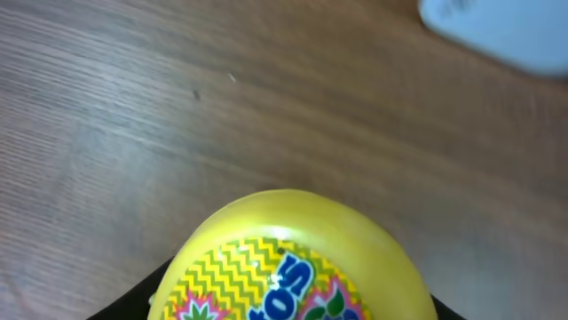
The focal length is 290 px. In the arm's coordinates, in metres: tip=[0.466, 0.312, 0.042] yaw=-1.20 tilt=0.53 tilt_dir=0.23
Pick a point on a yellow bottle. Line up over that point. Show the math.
Yellow bottle: at (287, 258)
Spot straight below the gripper: (280, 265)
Error right in the image ~ -0.001 m
Error up in the image ~ 0.011 m
Image right, in the arm's axes = (cos(yaw), sin(yaw)) = (cos(-1.20), sin(-1.20)) = (0.362, -0.932)
Image up, in the arm's axes = (-sin(yaw), cos(yaw)) = (0.932, 0.362)
Move = error right * image right + error up * image up = -0.001 * (0.362, -0.932) + 0.011 * (0.932, 0.362) = (0.010, 0.005) m
Goal = tip + move = (0.466, 0.312) + (0.010, 0.005) = (0.476, 0.317) m
Length of the move = sqrt(0.010**2 + 0.005**2) = 0.011 m
Already lined up (within 0.02 m)? 0.011 < 0.02, so yes
